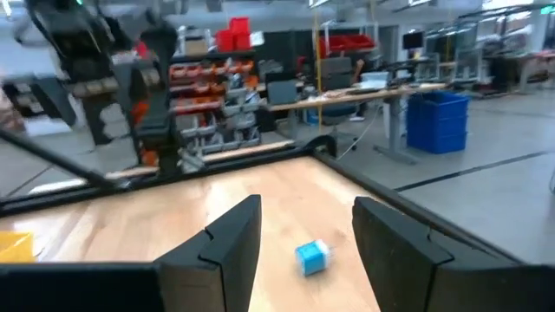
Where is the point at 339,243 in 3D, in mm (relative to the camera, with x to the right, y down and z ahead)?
(85, 120, 402)

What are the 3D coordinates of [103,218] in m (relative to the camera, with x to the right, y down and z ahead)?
(-0.336, 0.115, 0.537)

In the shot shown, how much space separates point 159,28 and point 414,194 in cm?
222.7

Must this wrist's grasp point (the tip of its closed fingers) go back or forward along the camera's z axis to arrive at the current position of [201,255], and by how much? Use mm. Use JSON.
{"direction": "back", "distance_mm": 47}

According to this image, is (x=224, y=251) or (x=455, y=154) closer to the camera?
(x=224, y=251)

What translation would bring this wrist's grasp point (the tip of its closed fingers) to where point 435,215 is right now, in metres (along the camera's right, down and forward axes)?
(0.220, 0.065, 0.306)

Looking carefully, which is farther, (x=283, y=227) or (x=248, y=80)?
(x=248, y=80)

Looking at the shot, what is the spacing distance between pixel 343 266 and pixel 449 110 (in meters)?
3.181

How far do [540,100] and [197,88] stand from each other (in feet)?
20.074

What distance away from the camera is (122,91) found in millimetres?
391

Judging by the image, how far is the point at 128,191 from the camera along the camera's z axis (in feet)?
2.120

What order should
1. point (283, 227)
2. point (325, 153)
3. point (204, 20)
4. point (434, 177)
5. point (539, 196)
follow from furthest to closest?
point (204, 20)
point (434, 177)
point (539, 196)
point (325, 153)
point (283, 227)

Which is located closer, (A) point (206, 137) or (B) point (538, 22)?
(A) point (206, 137)

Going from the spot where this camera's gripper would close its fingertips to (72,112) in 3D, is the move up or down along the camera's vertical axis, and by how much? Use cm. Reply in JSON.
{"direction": "up", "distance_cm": 7.7}

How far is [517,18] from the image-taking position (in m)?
4.986

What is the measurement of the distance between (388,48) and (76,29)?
225.43 inches

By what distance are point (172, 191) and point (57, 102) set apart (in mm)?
317

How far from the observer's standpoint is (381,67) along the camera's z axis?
3616mm

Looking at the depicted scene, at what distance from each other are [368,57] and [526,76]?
3256mm

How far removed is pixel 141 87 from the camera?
1.315 feet

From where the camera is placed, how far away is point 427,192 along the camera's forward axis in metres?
2.284

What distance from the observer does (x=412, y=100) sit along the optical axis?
3.137 meters

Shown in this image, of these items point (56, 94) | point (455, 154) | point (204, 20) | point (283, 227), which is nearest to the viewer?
point (56, 94)

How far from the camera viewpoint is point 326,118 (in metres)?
3.154

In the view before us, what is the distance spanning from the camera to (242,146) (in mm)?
2348

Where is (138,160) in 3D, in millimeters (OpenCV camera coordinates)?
(-1303, 21, 2604)

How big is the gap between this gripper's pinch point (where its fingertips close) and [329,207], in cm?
40.8
